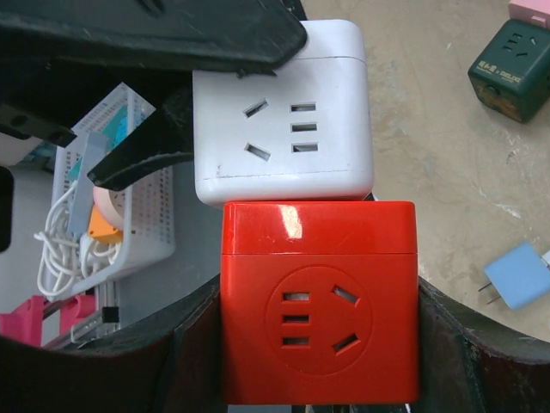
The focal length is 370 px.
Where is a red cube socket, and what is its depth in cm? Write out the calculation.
Location: (318, 314)
Endpoints: (222, 303), (417, 301)
Apparent size = sqrt((417 - 222)**2 + (303 - 301)**2) = 195 px
Actual size ~ 5.5 cm
Distance = focal length * actual size / apparent size = 370 * 5.5 / 195 = 10.4 cm
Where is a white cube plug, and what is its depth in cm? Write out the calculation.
Location: (282, 129)
Endpoints: (193, 118), (368, 107)
Apparent size = sqrt((368 - 193)**2 + (118 - 107)**2) = 175 px
Actual size ~ 5.4 cm
Distance = focal length * actual size / apparent size = 370 * 5.4 / 175 = 11.4 cm
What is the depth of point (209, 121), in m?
0.114
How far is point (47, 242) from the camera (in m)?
0.594
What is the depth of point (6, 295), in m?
0.999
